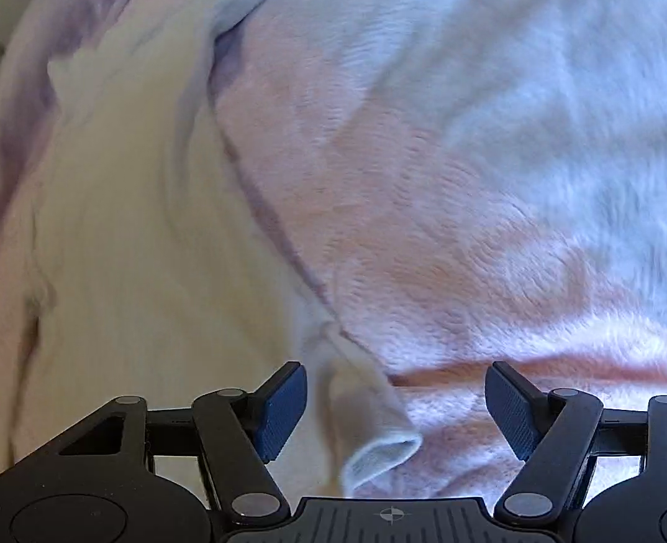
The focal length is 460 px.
<question>What's the depth to point (659, 333)? Measure in inches. Tell me briefly.</question>
<answer>It's roughly 5.2 inches from the lens.</answer>
<question>depth of point (412, 84)
Measure in inches. Tell me briefly.</question>
<answer>Its depth is about 8.3 inches.</answer>
<question>Need depth of point (550, 31) from the camera. Measure in inches. Tell me briefly.</question>
<answer>That's 6.5 inches.</answer>
<question>Depth of point (649, 241) from the viewer? Measure in inches. Tell me briefly.</question>
<answer>The camera is 5.2 inches from point (649, 241).</answer>
<question>Which one's further back, point (136, 427) or point (549, 198)? Tell me briefly.</question>
<answer>Point (549, 198), it's more distant.</answer>
<question>Tell me the distance from the camera to point (538, 100). Measure in inches. Tell me briefly.</question>
<answer>Estimated at 6.5 inches.</answer>
<question>In the actual world, point (550, 31) is how far from point (538, 100)? Measure in inches. Tell me briefly.</question>
<answer>My estimate is 1.5 inches.</answer>
